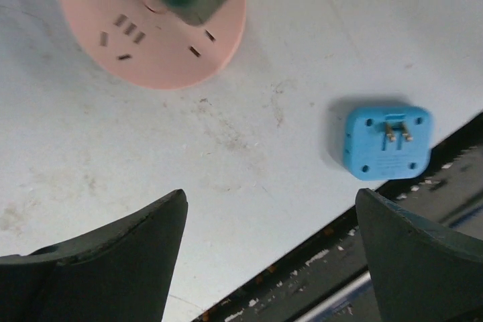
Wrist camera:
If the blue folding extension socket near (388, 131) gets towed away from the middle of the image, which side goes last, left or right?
Left.
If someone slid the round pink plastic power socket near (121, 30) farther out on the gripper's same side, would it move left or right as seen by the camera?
Left.
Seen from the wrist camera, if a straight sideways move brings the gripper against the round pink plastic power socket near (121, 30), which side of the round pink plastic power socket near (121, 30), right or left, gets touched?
Right.
